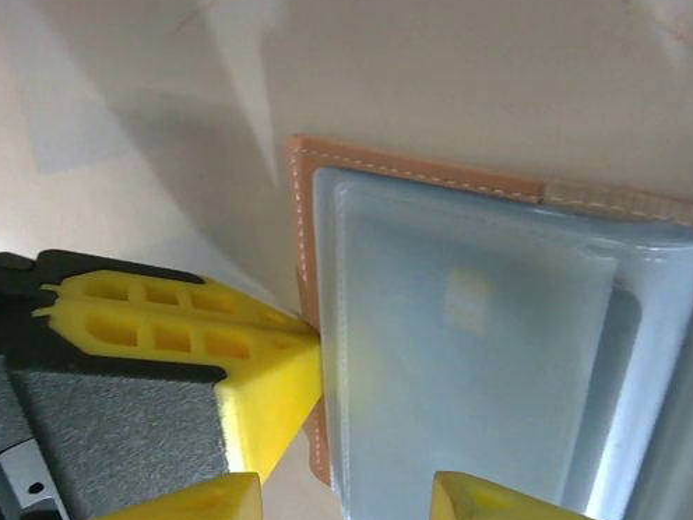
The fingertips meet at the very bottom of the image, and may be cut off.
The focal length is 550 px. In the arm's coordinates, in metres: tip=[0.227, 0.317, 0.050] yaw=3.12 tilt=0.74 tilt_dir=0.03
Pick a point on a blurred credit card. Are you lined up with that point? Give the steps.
Blurred credit card: pixel (468, 319)
Where the gripper would land, going straight down: (425, 432)
Gap right in the image ≈ 0.005 m
Gap up in the image ≈ 0.028 m
Image right, in the arm's axes = (cos(yaw), sin(yaw)) = (cos(3.12), sin(3.12)) = (-1.000, 0.022)
Image up, in the arm's axes = (-sin(yaw), cos(yaw)) = (-0.022, -1.000)
Move = gap right × image right + gap up × image up = 0.005 × (-1.000, 0.022) + 0.028 × (-0.022, -1.000) = (-0.006, -0.028) m
Goal = tip + move = (0.227, 0.317) + (-0.006, -0.028) = (0.221, 0.289) m
Distance to move = √((-0.006)² + (-0.028)²) = 0.029 m
Lined up (within 0.02 m)? 0.029 ≥ 0.02, so no
